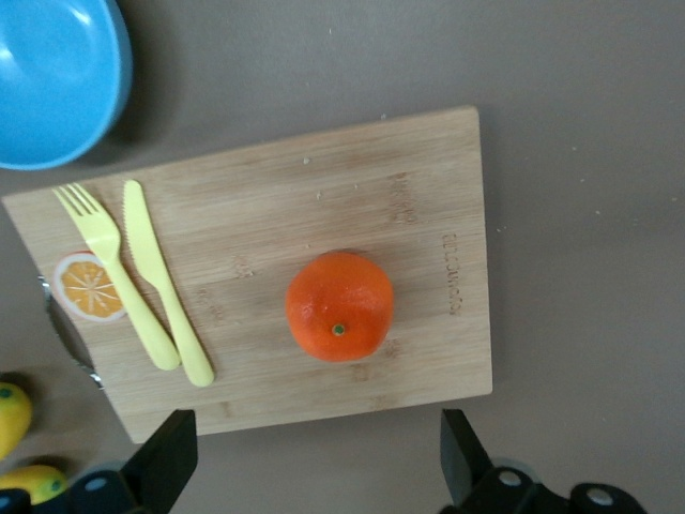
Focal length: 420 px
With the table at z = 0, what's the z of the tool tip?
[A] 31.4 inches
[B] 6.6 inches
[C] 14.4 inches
[B]

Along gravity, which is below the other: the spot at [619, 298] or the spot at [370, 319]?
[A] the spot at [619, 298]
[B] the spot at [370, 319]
[A]

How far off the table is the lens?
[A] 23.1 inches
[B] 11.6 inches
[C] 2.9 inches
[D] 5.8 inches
[B]

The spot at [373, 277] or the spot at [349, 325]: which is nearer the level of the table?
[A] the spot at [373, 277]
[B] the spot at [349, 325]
[A]

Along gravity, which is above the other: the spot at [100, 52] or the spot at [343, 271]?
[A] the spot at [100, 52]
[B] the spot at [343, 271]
[B]

